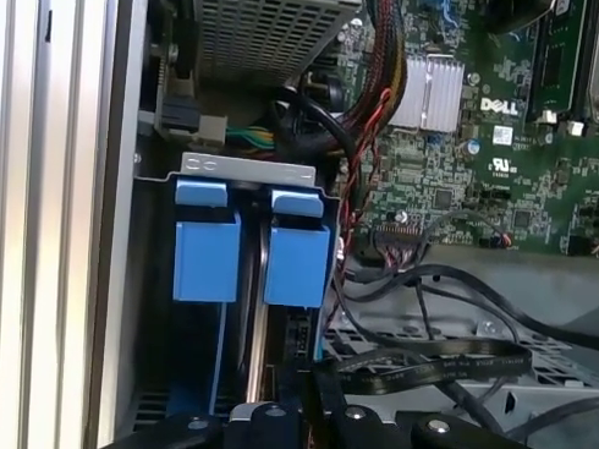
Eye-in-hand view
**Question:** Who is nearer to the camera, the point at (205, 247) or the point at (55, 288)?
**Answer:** the point at (205, 247)

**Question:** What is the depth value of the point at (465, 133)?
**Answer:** 31.5 centimetres

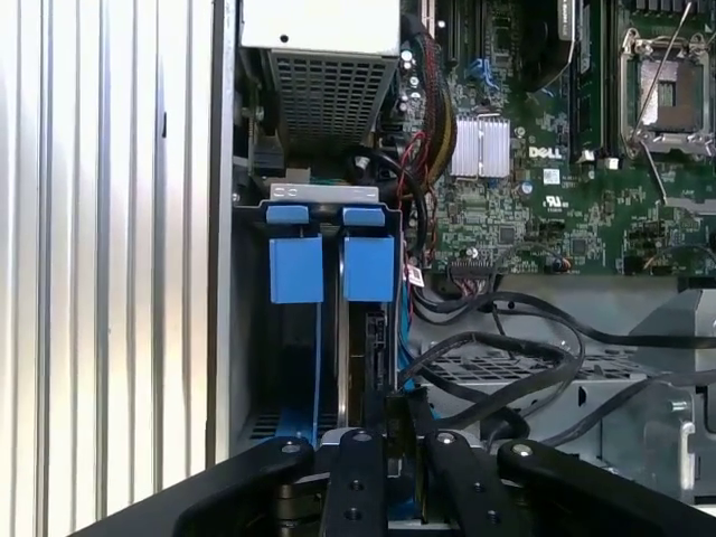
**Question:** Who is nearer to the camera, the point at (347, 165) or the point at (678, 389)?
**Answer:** the point at (678, 389)

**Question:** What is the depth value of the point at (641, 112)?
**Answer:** 34.3 centimetres

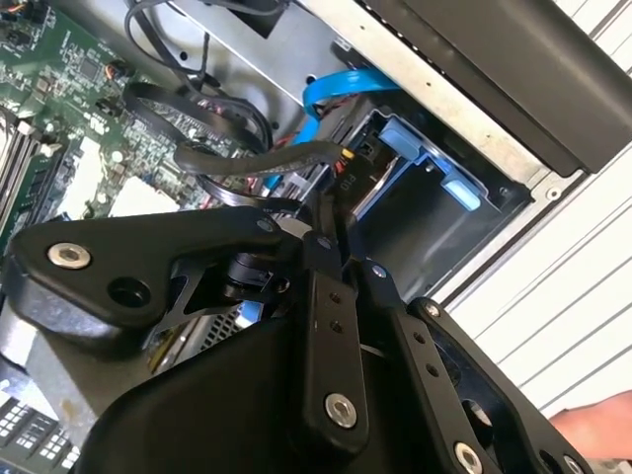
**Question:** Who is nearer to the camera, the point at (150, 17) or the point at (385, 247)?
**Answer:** the point at (385, 247)

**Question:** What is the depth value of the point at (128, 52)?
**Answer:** 28.5 centimetres

